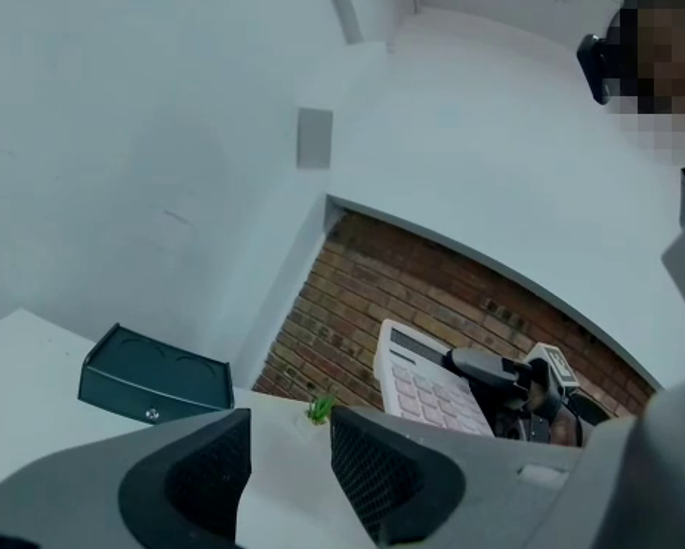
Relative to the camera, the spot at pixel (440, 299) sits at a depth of 90.6 cm.
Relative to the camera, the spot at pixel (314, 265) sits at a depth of 103.9 cm.
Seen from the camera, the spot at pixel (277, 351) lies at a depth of 98.8 cm.
